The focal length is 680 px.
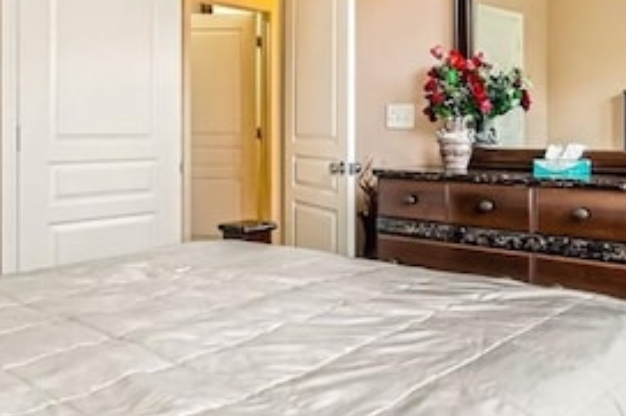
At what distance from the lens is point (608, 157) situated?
2.81 meters

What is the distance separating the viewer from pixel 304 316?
1447mm

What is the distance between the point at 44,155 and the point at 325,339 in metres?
2.15

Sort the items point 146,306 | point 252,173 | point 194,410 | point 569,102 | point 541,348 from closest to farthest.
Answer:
point 194,410
point 541,348
point 146,306
point 569,102
point 252,173

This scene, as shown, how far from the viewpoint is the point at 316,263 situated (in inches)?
77.1

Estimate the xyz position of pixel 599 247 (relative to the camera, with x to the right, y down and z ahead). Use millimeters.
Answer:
(1049, 136, 2434)

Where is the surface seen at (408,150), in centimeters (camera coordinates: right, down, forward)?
(53, -32, 363)

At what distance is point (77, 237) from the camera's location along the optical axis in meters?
3.17

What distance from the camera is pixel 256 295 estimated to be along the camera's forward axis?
1620 mm

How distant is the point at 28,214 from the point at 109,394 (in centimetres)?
215

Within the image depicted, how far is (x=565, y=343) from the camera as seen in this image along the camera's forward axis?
1203mm

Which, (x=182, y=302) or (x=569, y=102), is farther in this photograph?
(x=569, y=102)

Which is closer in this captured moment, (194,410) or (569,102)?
(194,410)

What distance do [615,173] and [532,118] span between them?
18.3 inches

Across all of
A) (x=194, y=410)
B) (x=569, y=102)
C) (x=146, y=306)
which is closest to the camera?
(x=194, y=410)

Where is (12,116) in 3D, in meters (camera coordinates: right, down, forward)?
(-1.24, -0.40, 2.89)

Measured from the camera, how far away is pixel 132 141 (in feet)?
10.9

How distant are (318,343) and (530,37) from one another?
7.53 ft

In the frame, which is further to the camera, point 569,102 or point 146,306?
point 569,102

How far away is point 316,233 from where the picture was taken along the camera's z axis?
12.1ft

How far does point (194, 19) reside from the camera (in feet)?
19.6

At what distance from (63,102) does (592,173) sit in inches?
92.3

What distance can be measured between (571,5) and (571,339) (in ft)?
7.02
